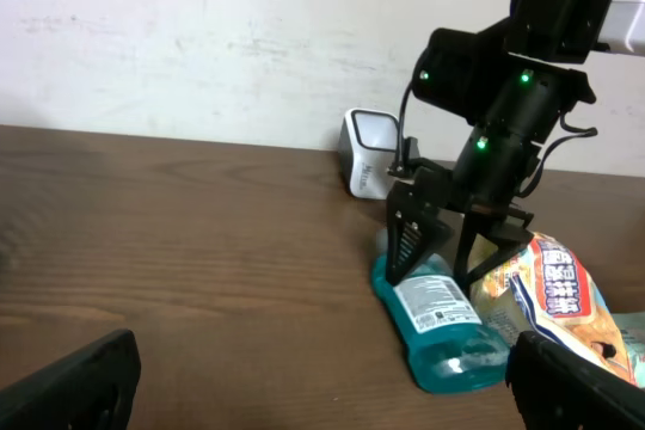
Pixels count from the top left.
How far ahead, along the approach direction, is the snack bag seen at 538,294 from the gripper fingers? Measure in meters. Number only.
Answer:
0.202
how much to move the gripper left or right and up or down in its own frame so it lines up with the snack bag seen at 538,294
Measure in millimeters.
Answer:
189 to the right and 137 down
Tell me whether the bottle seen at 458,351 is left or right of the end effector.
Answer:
right
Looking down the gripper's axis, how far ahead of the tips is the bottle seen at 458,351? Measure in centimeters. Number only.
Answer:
13.9
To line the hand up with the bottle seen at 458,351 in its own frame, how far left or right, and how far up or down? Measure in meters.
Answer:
0.100 to the right and 0.141 down
